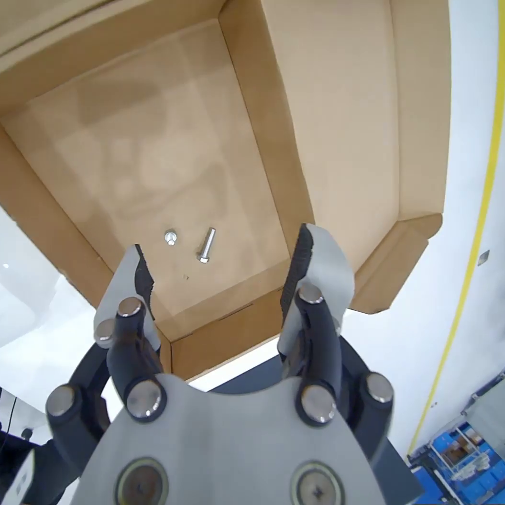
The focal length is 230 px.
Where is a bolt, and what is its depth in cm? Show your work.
Pixel: (203, 257)
Edge pixels: (201, 261), (215, 230)
Size in pixels = sqrt((215 - 201)^2 + (261 - 230)^2) = 34 px
Actual size ≈ 4.0 cm
Distance from the camera = focal length * actual size / size in pixels = 230 * 4.0 / 34 = 27.1 cm
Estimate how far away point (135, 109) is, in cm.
19.8
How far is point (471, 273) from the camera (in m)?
1.701
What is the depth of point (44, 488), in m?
0.691
